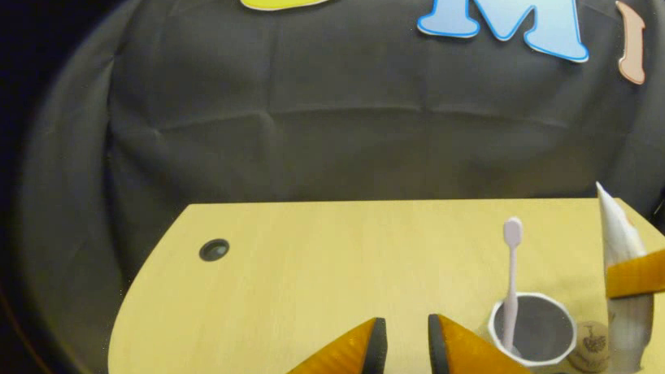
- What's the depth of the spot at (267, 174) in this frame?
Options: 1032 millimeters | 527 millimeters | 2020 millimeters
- 527 millimeters
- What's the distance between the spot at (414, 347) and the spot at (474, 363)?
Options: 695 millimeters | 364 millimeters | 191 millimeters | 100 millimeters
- 191 millimeters
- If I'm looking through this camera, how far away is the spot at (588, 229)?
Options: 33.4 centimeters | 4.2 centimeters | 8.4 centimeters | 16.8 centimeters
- 33.4 centimeters
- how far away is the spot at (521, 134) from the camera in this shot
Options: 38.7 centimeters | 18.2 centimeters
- 38.7 centimeters
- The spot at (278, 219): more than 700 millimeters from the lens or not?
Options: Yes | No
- No
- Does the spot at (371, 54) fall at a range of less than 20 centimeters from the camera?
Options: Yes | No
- No
